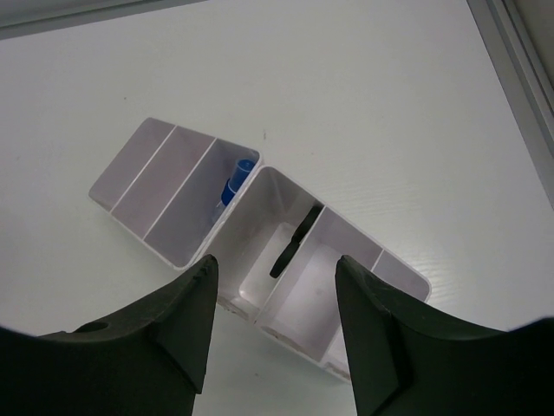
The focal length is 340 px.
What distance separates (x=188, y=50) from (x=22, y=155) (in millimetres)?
234

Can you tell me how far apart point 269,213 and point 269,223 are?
27 millimetres

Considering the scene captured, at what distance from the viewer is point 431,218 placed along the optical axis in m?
0.337

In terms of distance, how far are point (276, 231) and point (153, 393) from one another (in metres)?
0.272

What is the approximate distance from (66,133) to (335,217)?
34.9cm

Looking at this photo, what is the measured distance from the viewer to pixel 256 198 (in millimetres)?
240

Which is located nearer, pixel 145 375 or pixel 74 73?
pixel 145 375

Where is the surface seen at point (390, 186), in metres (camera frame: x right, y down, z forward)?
(0.117, -0.022, 0.351)

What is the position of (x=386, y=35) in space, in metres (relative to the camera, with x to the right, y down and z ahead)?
(0.131, -0.208, 0.406)

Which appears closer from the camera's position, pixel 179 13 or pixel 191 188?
pixel 191 188

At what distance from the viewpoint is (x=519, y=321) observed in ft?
0.993

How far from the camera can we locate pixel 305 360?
1.016 feet

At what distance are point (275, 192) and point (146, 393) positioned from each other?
197 mm

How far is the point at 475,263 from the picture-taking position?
12.63 inches

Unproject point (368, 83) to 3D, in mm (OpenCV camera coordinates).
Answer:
(104, -143, 389)

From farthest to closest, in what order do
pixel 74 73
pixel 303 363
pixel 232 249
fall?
pixel 74 73 → pixel 303 363 → pixel 232 249

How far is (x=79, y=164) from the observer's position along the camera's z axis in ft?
1.288

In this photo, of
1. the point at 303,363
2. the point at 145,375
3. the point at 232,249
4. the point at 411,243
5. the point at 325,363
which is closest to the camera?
the point at 145,375

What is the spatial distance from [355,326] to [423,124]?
0.319 m

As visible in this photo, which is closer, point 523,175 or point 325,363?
point 325,363

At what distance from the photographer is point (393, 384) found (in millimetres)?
74

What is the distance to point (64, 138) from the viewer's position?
405mm

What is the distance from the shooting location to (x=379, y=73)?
392 millimetres
